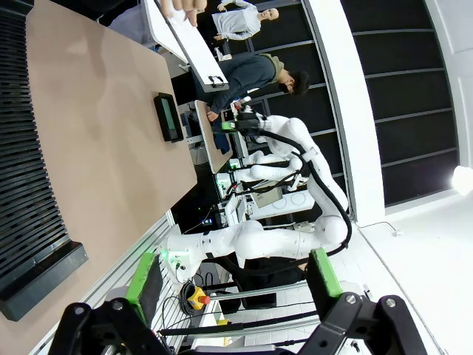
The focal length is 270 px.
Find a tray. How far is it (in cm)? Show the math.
Pixel: (168, 117)
Edge pixels: (162, 92), (175, 142)
Span in pixels = sqrt((175 - 162)^2 + (142 - 92)^2) = 52 px
Physical span ≈ 19.1 cm
Distance from the camera = focal length * physical span / span in pixels = 270 * 19.1 / 52 = 99.2 cm
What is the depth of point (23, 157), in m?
0.304
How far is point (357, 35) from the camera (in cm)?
397.8
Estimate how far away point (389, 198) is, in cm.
473.8
